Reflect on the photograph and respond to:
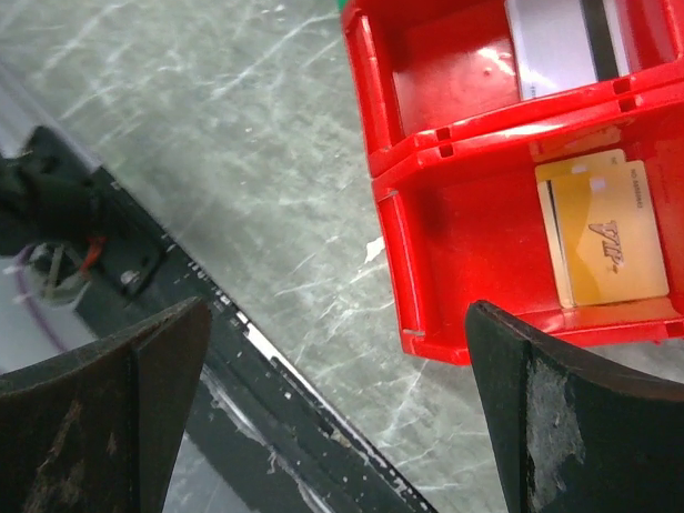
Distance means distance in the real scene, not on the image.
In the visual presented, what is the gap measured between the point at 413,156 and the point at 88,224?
308 mm

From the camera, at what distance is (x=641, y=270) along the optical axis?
0.266 m

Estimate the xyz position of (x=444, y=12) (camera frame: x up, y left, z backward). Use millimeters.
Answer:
(172, -73, -304)

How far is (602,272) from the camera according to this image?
10.76 inches

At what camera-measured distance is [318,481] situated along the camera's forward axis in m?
0.344

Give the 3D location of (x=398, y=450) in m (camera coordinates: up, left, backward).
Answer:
(-0.145, -0.042, -0.325)

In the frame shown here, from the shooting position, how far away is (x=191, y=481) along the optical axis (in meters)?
0.381

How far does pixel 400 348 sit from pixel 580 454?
0.825 ft

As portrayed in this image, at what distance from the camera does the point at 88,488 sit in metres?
0.084

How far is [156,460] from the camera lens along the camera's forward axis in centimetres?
11.2

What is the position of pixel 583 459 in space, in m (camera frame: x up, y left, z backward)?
(-0.035, -0.042, -0.074)

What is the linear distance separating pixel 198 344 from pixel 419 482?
24.6 cm

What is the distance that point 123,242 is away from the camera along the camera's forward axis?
399 mm

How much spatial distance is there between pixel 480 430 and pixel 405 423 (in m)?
0.053

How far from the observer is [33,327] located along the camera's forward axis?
44.1 centimetres

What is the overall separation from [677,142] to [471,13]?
16.3 centimetres

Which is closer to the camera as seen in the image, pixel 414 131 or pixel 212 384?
pixel 414 131

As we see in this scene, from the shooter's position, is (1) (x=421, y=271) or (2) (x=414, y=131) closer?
(1) (x=421, y=271)

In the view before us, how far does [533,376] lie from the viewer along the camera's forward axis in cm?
9.3

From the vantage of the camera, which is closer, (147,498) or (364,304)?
(147,498)

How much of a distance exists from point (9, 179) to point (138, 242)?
0.107 metres

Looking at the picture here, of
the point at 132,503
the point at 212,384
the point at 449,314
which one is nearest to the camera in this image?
the point at 132,503

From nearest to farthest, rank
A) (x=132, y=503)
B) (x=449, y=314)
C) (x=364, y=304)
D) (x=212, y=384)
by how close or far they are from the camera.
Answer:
(x=132, y=503), (x=449, y=314), (x=364, y=304), (x=212, y=384)
